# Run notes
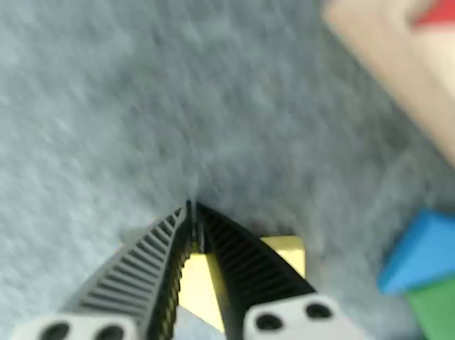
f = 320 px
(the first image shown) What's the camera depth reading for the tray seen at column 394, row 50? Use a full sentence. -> The tray seen at column 394, row 50 sits 8.9 centimetres from the camera.
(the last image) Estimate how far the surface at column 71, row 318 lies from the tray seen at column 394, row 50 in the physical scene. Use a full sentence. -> Taking depth into account, the tray seen at column 394, row 50 and the surface at column 71, row 318 are 10.7 centimetres apart.
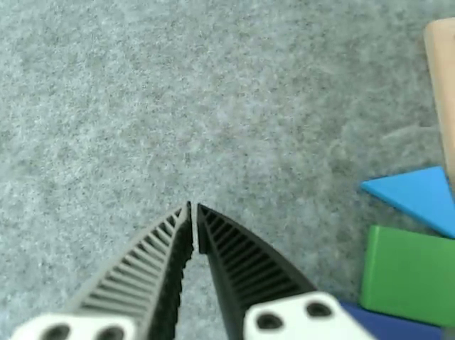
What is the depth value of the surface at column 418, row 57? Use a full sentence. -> From the viewpoint of this photo, the surface at column 418, row 57 is 15.5 centimetres away.
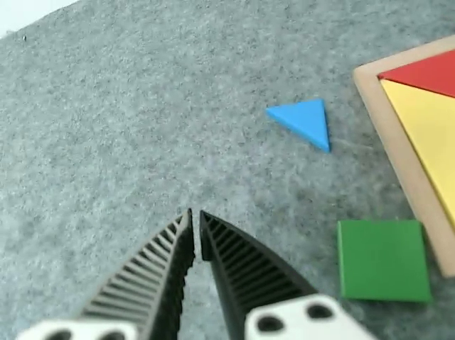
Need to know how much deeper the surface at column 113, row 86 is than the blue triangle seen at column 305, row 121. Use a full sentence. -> How much farther the surface at column 113, row 86 is than the blue triangle seen at column 305, row 121 from the camera: 8.2 centimetres.
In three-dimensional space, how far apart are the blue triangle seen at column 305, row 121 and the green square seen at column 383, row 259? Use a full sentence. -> The real-world distance between the blue triangle seen at column 305, row 121 and the green square seen at column 383, row 259 is approximately 8.4 centimetres.
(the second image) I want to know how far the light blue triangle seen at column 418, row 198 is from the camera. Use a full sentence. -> In camera coordinates, the light blue triangle seen at column 418, row 198 has a depth of 13.8 centimetres.
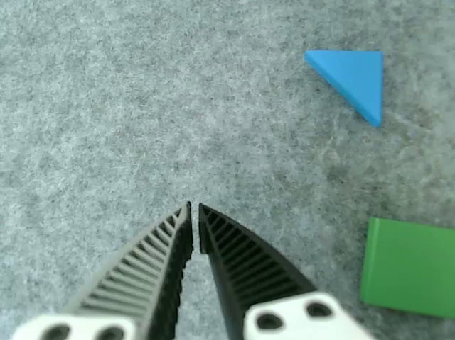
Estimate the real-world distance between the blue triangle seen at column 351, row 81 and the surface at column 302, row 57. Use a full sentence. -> Taking depth into account, the blue triangle seen at column 351, row 81 and the surface at column 302, row 57 are 3.0 centimetres apart.
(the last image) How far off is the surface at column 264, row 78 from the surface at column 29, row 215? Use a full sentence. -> Between the surface at column 29, row 215 and the surface at column 264, row 78, the distance is 14.3 centimetres.
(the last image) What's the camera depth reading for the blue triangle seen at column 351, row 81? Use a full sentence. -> Looking through the camera, the blue triangle seen at column 351, row 81 is about 14.5 centimetres away.
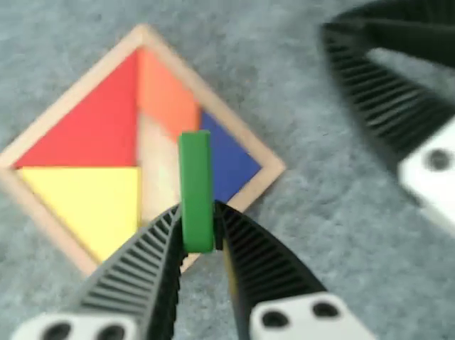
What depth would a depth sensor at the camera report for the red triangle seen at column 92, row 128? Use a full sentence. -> The estimated depth of the red triangle seen at column 92, row 128 from the camera is 18.4 centimetres.
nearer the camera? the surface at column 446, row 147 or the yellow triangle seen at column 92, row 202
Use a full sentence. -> Of the surface at column 446, row 147 and the yellow triangle seen at column 92, row 202, the one in front from the camera's view is the surface at column 446, row 147.
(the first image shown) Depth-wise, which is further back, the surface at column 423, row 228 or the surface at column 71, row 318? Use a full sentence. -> Of the two, the surface at column 423, row 228 and the surface at column 71, row 318, the farther is the surface at column 423, row 228.
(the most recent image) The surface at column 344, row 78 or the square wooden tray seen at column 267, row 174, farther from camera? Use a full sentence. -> Of the surface at column 344, row 78 and the square wooden tray seen at column 267, row 174, the one farther from the camera is the square wooden tray seen at column 267, row 174.
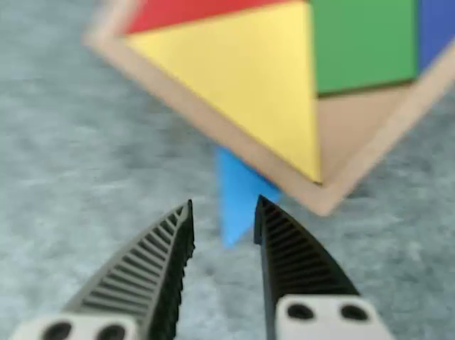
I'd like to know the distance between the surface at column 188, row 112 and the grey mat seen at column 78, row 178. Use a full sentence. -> The 3D distance between the surface at column 188, row 112 and the grey mat seen at column 78, row 178 comes to 6.3 centimetres.
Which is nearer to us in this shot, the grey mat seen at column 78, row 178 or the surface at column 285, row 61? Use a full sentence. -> Depth-wise, of the grey mat seen at column 78, row 178 and the surface at column 285, row 61, the nearer is the surface at column 285, row 61.
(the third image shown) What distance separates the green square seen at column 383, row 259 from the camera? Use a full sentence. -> Judging by eye, the green square seen at column 383, row 259 is 14.6 centimetres from the camera.
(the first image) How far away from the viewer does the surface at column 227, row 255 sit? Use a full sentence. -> Seen from the camera, the surface at column 227, row 255 lies at a depth of 9.7 centimetres.
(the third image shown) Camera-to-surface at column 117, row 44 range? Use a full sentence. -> The z-distance from the camera to the surface at column 117, row 44 is 29.1 centimetres.
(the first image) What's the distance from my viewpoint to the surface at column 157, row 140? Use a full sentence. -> The distance from the camera to the surface at column 157, row 140 is 10.6 centimetres.
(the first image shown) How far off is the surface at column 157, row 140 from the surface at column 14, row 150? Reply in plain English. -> Straight-line distance, the surface at column 14, row 150 to the surface at column 157, row 140: 5.0 centimetres.
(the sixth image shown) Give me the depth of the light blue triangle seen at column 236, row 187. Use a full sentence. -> The distance from the camera to the light blue triangle seen at column 236, row 187 is 14.3 centimetres.
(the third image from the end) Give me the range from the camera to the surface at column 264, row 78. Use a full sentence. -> The surface at column 264, row 78 sits 16.3 centimetres from the camera.
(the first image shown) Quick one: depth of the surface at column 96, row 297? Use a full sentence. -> The distance from the camera to the surface at column 96, row 297 is 8.1 centimetres.
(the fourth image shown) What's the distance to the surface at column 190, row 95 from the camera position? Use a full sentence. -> The camera sees the surface at column 190, row 95 at a depth of 16.8 centimetres.
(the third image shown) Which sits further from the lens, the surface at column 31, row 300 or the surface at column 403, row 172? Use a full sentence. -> In terms of distance to the camera, between the surface at column 403, row 172 and the surface at column 31, row 300 the larger belongs to the surface at column 31, row 300.
